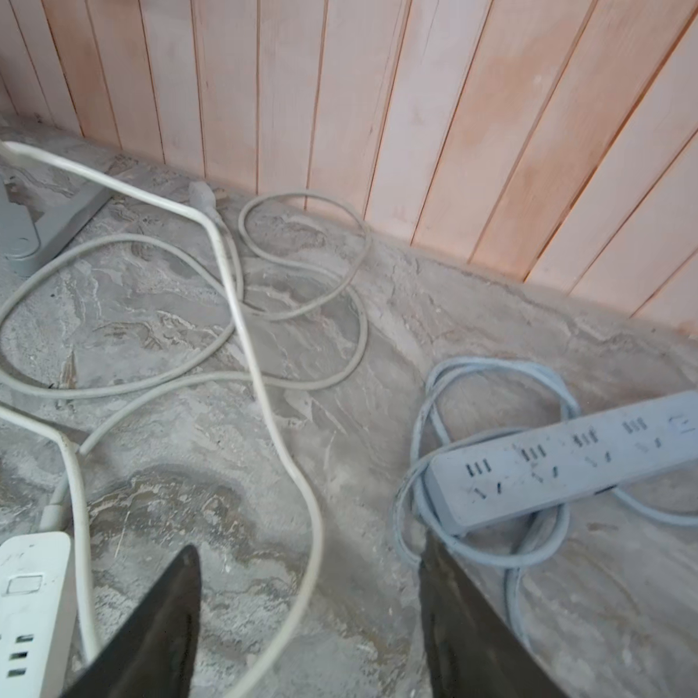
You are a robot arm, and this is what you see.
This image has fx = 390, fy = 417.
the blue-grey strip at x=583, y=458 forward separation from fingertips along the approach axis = 14.1 cm
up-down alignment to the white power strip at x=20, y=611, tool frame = 12.3 cm down
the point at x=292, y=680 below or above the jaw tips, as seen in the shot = below
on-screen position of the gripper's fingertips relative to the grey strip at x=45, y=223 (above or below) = below
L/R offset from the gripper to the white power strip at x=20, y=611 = 15.7 cm left
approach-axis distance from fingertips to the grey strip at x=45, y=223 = 33.7 cm
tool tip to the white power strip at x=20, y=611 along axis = 6.2 cm
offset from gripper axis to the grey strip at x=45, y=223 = 27.3 cm left; 1.5 cm up
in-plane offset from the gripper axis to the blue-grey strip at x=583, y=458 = 18.0 cm right; 9.3 cm down
